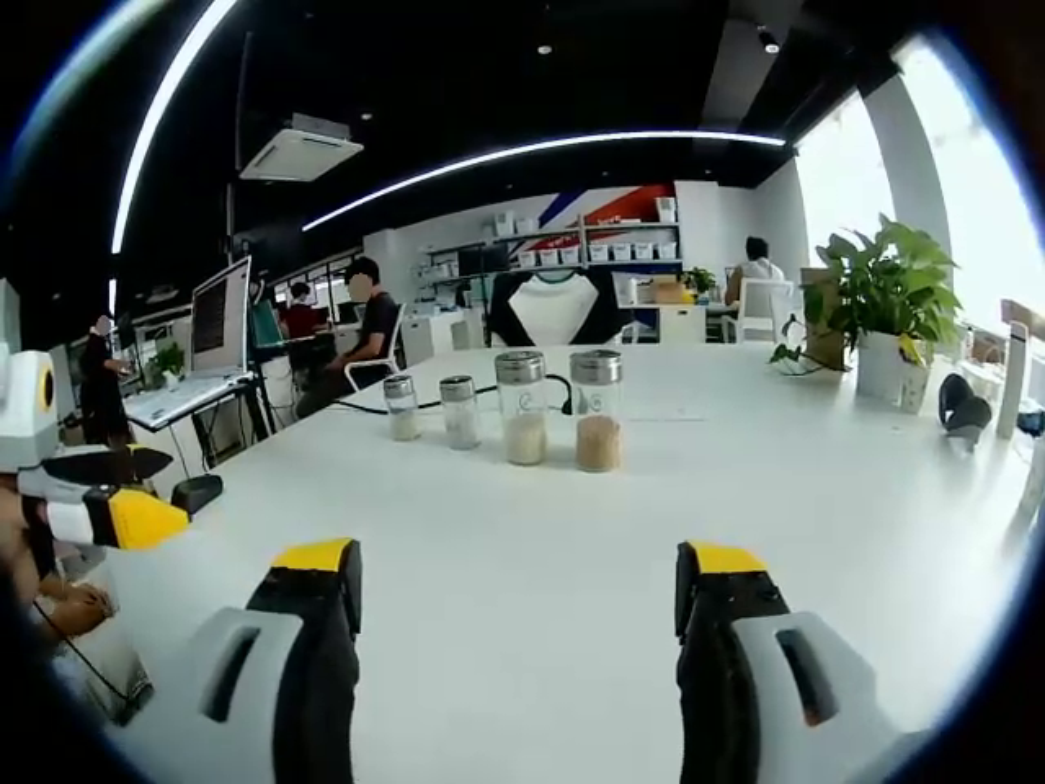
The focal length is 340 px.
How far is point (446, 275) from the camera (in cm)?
567.1
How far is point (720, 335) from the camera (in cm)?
256.1
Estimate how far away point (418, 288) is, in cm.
597.0
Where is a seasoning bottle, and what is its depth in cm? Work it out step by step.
Pixel: (520, 368)
Edge pixels: (519, 351), (524, 464)
Size in pixels = sqrt((524 - 519)**2 + (464 - 351)**2) = 113 px
Physical size ~ 13.0 cm
Depth = focal length * physical size / size in pixels = 340 * 13.0 / 113 = 39.1 cm
